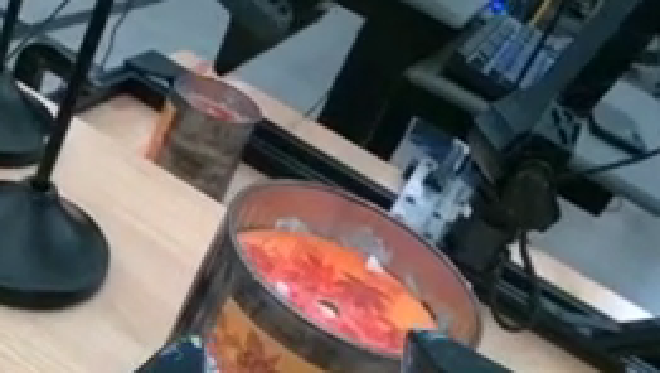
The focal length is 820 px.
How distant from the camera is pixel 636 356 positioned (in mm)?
753

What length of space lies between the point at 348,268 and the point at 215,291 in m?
0.06

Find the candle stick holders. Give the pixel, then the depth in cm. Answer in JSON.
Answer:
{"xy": [18, 238], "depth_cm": 28.0}

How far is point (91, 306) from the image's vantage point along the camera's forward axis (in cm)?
29.3

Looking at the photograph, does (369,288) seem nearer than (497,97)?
Yes

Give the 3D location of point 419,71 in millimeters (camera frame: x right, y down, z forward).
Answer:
(111, -147, 1082)

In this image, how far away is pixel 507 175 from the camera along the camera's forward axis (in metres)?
0.73

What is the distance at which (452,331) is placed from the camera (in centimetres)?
23.3

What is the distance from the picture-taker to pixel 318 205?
0.25 m

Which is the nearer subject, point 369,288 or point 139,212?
point 369,288

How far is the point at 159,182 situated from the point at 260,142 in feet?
1.40

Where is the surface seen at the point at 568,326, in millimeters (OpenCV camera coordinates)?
(211, 127, 762)

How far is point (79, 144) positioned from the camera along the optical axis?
1.263 feet

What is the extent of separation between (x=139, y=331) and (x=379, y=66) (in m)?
0.86

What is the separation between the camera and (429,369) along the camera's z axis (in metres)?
0.10

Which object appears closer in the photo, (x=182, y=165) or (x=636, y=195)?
(x=182, y=165)

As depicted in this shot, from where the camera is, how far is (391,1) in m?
1.07
